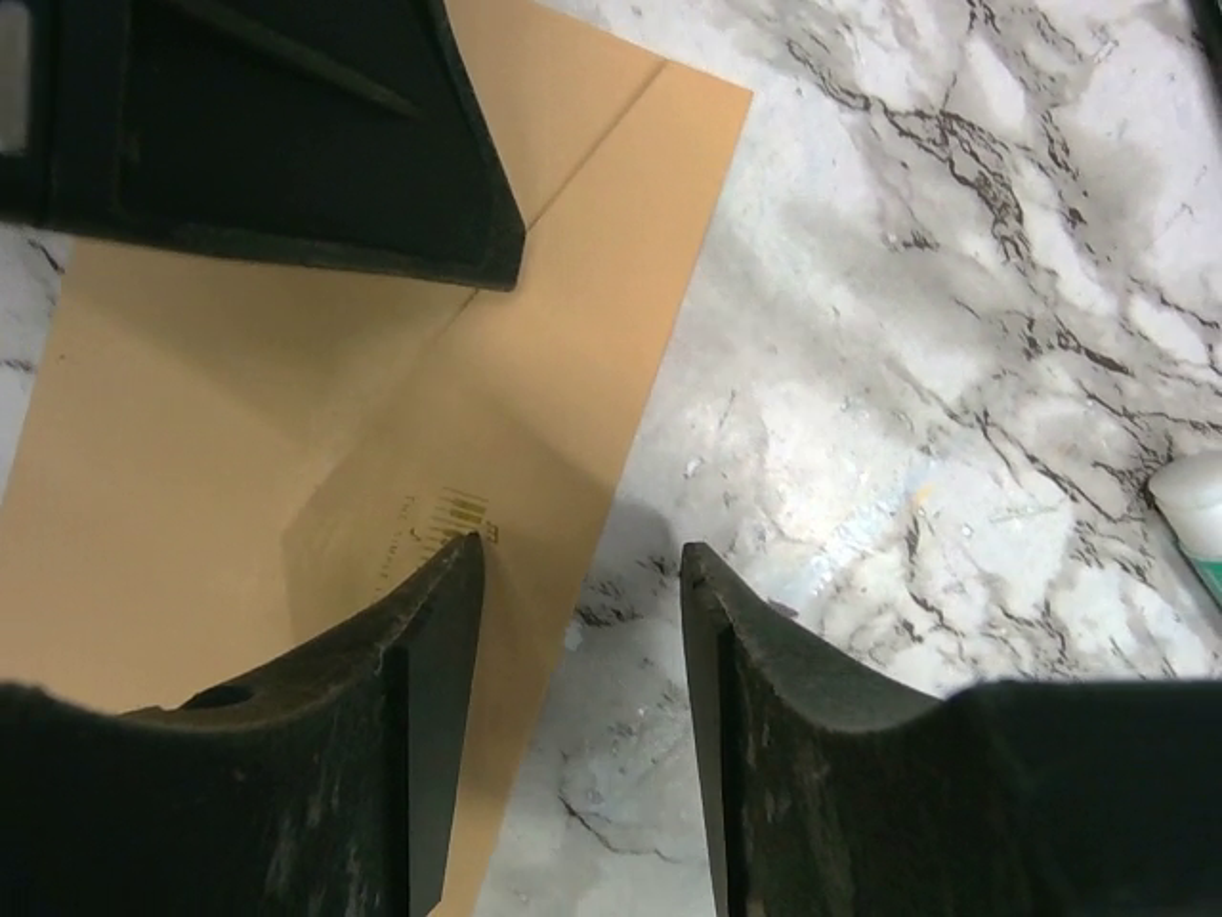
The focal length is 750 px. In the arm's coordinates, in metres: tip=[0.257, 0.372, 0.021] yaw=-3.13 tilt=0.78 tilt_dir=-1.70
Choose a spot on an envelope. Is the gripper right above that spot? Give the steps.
Envelope: at (256, 440)
Spot straight below the gripper: (584, 554)
Offset right in the picture ≈ -0.064 m
Offset up in the picture ≈ 0.026 m
Picture right, in the arm's axes = (cos(yaw), sin(yaw)) = (cos(-3.13), sin(-3.13)) = (-1.000, -0.012)
Picture up, in the arm's axes = (-sin(yaw), cos(yaw)) = (0.012, -1.000)
Move = offset right * picture right + offset up * picture up = -0.064 * (-1.000, -0.012) + 0.026 * (0.012, -1.000) = (0.064, -0.025) m
Goal = tip + move = (0.257, 0.372) + (0.064, -0.025) = (0.321, 0.347) m
Length of the move = sqrt(0.064^2 + (-0.025)^2) = 0.069 m
Lined up (within 0.02 m)? 0.069 >= 0.02, so no
